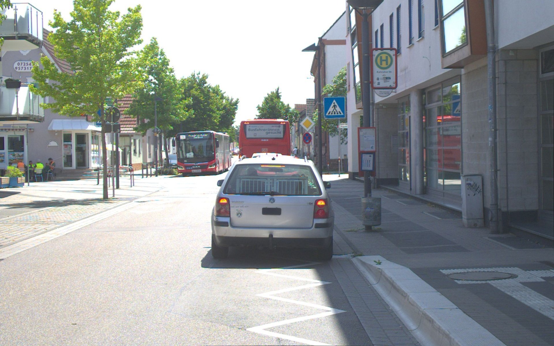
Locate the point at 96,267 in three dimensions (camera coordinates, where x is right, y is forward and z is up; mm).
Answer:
(-2383, 13160, -1298)

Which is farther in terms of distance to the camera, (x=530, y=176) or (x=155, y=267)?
(x=530, y=176)

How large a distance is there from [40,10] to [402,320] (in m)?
30.3

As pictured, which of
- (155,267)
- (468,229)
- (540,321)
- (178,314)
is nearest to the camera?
(540,321)

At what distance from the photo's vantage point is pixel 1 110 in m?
36.4

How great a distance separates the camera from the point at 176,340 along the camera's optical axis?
26.3 feet

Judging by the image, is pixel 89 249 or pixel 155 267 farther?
pixel 89 249

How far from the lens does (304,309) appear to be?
9.55m

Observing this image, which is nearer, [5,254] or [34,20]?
[5,254]

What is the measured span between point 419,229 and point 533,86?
11.2 feet

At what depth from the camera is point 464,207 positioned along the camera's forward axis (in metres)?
21.9

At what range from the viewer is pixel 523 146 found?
17048 millimetres

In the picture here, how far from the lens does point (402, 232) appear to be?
59.4 feet

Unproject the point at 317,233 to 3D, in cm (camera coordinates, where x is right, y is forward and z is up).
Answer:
(55, 1301, -83)

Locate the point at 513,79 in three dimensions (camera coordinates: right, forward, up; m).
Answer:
(4.10, 17.03, 1.54)

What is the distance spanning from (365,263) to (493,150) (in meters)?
5.53

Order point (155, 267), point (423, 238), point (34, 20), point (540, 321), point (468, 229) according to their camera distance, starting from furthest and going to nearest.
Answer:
1. point (34, 20)
2. point (468, 229)
3. point (423, 238)
4. point (155, 267)
5. point (540, 321)

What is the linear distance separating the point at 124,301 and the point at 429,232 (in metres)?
8.93

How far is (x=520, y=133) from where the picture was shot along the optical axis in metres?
17.0

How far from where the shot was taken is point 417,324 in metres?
8.66

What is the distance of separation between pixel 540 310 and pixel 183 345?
3.05 m

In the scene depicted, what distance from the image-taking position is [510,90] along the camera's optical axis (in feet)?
55.8

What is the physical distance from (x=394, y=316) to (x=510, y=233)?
8.40 m
